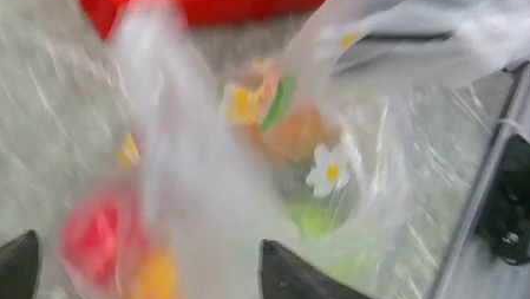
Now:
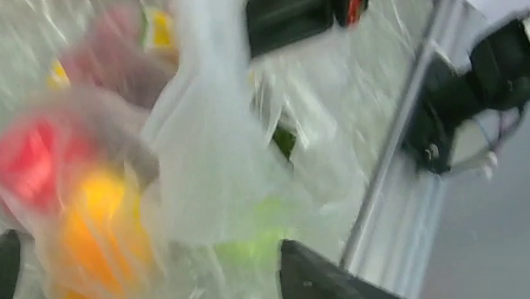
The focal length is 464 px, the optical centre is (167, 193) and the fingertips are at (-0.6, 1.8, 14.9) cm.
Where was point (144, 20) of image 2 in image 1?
[218, 94]
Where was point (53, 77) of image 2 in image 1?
[124, 150]
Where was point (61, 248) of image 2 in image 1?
out of view
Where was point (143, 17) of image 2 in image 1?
[217, 90]
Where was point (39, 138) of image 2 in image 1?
[105, 218]
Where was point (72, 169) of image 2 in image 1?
[131, 251]
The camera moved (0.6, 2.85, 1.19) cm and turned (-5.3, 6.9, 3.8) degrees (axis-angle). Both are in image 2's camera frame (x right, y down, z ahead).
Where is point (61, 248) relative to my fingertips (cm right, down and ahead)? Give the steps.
In image 1: out of view, so can't triangulate
Depth by eye ≈ 29.9 cm
Right of the camera = (x - centre x) * depth / focal length = (61 - 167) * 29.9 / 464 = -6.8 cm
Down from the camera = (y - centre y) * depth / focal length = (248 - 193) * 29.9 / 464 = 3.5 cm
Offset = (right, down, depth) - fingertips = (-6.8, 3.5, 29.9) - (-0.6, 1.8, 14.9) = (-6.2, 1.7, 15.0) cm
Is that point where the fingertips would close? no
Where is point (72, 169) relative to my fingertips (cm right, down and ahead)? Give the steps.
In image 1: (131, 251)
Lens distortion: small
With the camera's turn undone = (131, 251) rotated by (5.3, -6.9, -3.8) degrees = (77, 212)
Disparity in y = 212 - 169 = 43 px
Pixels from centre = 212 - 193 = 19 px
Depth = (focal length * move down - pixels from centre * move ahead) / disparity = (464 * 2.85 - 19 * 1.19) / 43 = (1322.4 - 22.61) / 43 = 1299.79 / 43 = 30.2 cm
Right of the camera = (x - centre x) * depth / focal length = (72 - 167) * 30.2 / 464 = -6.2 cm
Down from the camera = (y - centre y) * depth / focal length = (169 - 193) * 30.2 / 464 = -1.6 cm
Offset = (right, down, depth) - fingertips = (-6.2, -1.6, 30.2) - (-0.6, 1.8, 14.9) = (-5.6, -3.4, 15.3) cm
Is that point where the fingertips would close? no
